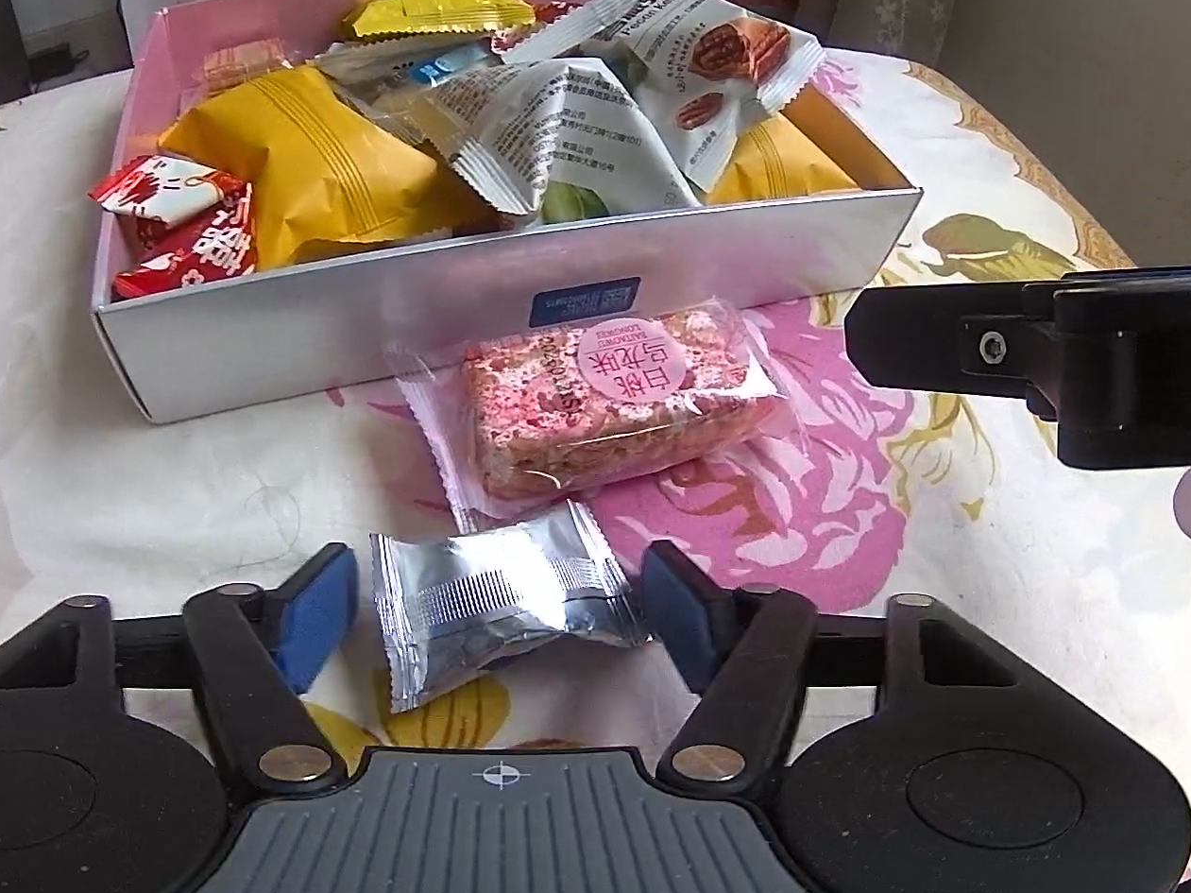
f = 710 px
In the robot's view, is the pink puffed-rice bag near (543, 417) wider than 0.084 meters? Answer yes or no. No
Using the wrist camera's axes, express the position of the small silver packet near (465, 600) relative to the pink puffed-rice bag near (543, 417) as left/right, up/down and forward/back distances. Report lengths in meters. 0.017 meters left; 0.035 meters down; 0.026 meters back
